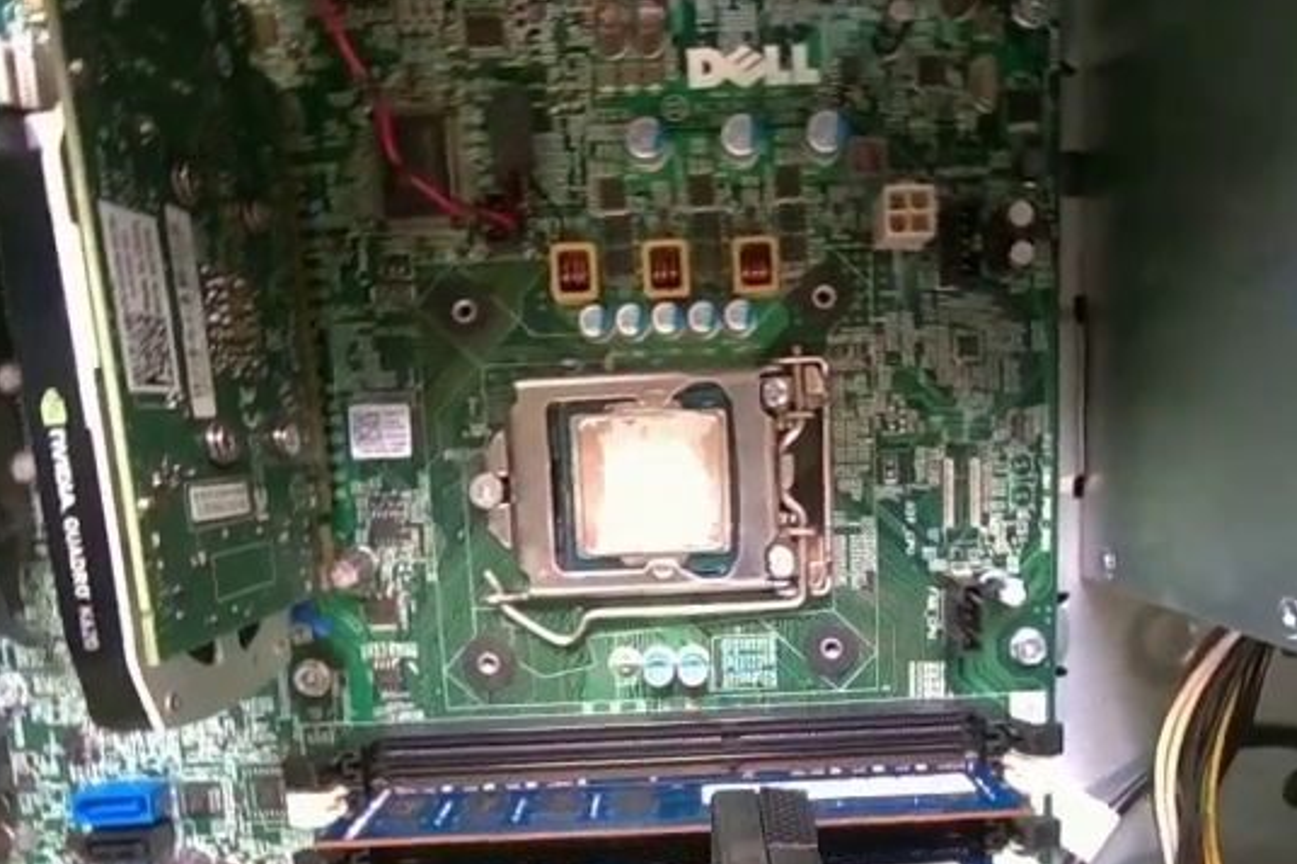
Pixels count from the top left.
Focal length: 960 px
> Does the width of the square silver processor exceed 8 centimeters? Write 1 for yes and 0 for no.
0
> Find the distance between the motherboard and the camera. Measure in cm.
20.2 centimeters.
> how far is the square silver processor @ (654,487) from the graphics card @ (114,393) in real life
Measure in cm.
roughly 10.0 centimeters
